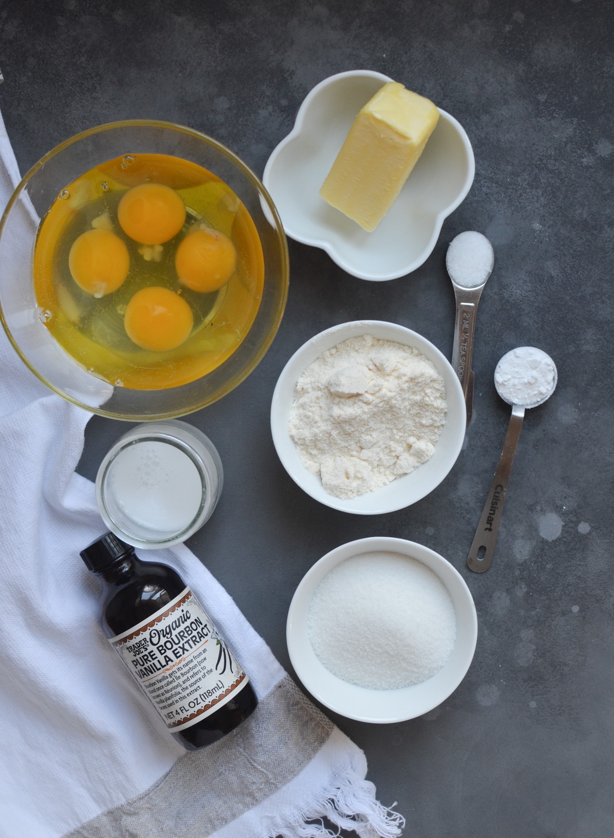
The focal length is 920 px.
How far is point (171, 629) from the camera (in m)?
0.447
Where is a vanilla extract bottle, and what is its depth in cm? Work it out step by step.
Location: (169, 644)
Edge pixels: (97, 539), (228, 732)
Size in pixels = sqrt((228 - 97)^2 + (732 - 539)^2) = 233 px
Physical size ≈ 11.5 cm
Depth = focal length * physical size / size in pixels = 920 * 11.5 / 233 = 45.4 cm
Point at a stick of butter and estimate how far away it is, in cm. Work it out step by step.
Location: (378, 153)
Edge pixels: (347, 213), (414, 93)
Size in pixels = sqrt((414 - 347)^2 + (213 - 93)^2) = 137 px
Physical size ≈ 6.8 cm
Depth = focal length * physical size / size in pixels = 920 * 6.8 / 137 = 45.7 cm
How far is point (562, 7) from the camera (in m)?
0.482
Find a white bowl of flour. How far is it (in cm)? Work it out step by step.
Location: (368, 417)
Edge pixels: (270, 407), (463, 427)
Size in pixels = sqrt((463 - 270)^2 + (427 - 407)^2) = 194 px
Physical size ≈ 9.9 cm
Depth = focal length * physical size / size in pixels = 920 * 9.9 / 194 = 46.9 cm
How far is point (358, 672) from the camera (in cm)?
47.4
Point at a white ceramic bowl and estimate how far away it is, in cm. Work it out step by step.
Location: (410, 205)
Edge pixels: (287, 137), (440, 230)
Size in pixels = sqrt((440 - 287)^2 + (230 - 137)^2) = 179 px
Physical size ≈ 9.3 cm
Depth = focal length * physical size / size in pixels = 920 * 9.3 / 179 = 47.8 cm
